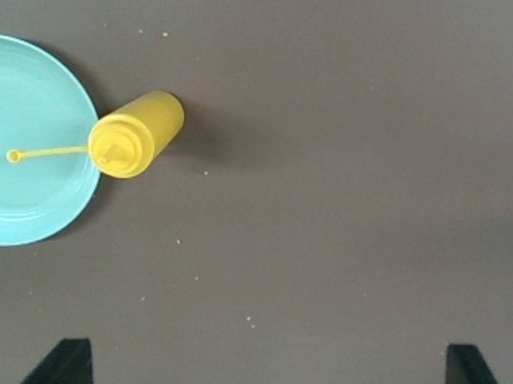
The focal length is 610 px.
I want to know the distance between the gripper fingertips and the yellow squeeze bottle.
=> Approx. 29.1 cm
